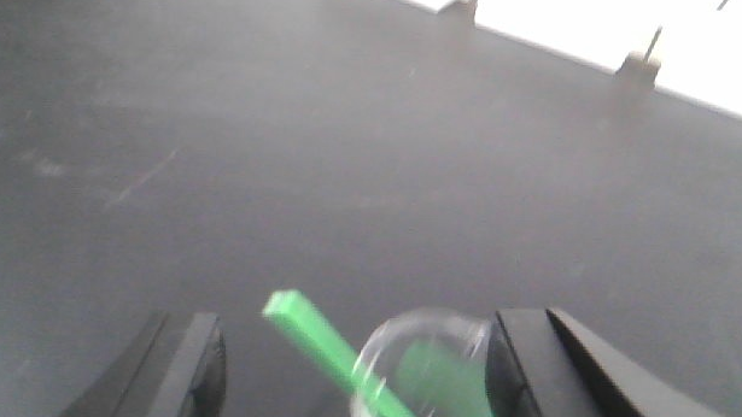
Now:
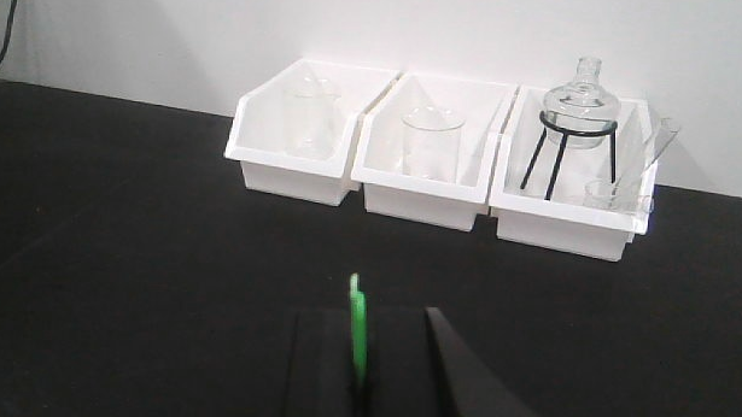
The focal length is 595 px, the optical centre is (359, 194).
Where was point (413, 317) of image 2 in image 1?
on the gripper
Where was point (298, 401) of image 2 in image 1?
on the gripper
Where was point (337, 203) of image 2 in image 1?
[437, 9]
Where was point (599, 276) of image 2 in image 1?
out of view
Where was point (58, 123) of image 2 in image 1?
out of view
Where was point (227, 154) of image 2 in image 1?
out of view
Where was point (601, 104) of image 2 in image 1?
out of view
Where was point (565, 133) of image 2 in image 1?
out of view
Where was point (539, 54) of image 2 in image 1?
out of view
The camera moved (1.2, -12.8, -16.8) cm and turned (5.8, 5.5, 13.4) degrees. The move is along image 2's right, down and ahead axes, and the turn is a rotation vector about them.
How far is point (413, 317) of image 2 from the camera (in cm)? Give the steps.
In image 1: it moves with the camera, so can't triangulate
Depth by eye ~ 11.7 cm
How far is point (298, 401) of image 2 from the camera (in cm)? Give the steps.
In image 1: it moves with the camera, so can't triangulate
Depth by eye ~ 9.1 cm
